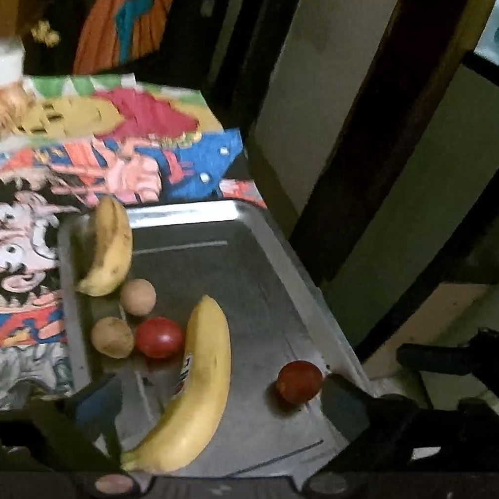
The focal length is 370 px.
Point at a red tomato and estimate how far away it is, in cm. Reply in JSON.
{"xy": [159, 338], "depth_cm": 23.8}
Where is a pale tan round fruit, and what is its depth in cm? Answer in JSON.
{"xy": [137, 297], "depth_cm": 25.7}
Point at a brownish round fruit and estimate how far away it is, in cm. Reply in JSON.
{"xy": [112, 338], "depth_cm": 23.1}
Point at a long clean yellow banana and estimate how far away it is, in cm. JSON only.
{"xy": [201, 386], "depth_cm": 21.1}
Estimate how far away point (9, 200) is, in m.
0.315
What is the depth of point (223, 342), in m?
0.240
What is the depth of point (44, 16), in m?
0.533
